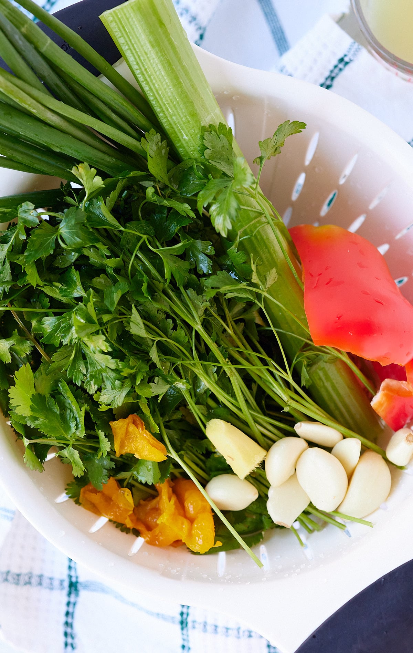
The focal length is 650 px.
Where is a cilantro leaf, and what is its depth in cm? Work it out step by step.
Position in the image: (278, 140)
Opposite edges: (254, 162), (298, 121)
Apparent size = √((298 − 254)² + (162 − 121)²) = 60 px
Real size ≈ 2.4 cm
Distance from the camera = focal length × real size ÷ apparent size = 650 × 2.4 ÷ 60 = 26.0 cm
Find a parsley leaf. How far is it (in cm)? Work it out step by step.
Position in the image: (156, 155)
Opposite edges: (150, 129), (167, 185)
Apparent size = √((167 − 150)² + (185 − 129)²) = 59 px
Real size ≈ 2.3 cm
Distance from the camera = focal length × real size ÷ apparent size = 650 × 2.3 ÷ 59 = 25.3 cm
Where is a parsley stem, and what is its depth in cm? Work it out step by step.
Position in the image: (205, 494)
Opposite edges: (156, 408), (260, 567)
Apparent size = √((260 − 156)² + (567 − 408)²) = 190 px
Real size ≈ 8.3 cm
Distance from the camera = focal length × real size ÷ apparent size = 650 × 8.3 ÷ 190 = 28.4 cm
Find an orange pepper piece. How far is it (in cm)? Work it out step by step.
Position in the image: (176, 517)
Opposite edges: (135, 507), (214, 526)
Apparent size = √((214 − 135)² + (526 − 507)²) = 81 px
Real size ≈ 3.8 cm
Distance from the camera = focal length × real size ÷ apparent size = 650 × 3.8 ÷ 81 = 30.5 cm
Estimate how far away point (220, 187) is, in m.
0.242
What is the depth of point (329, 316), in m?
0.278
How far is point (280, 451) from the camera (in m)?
0.292
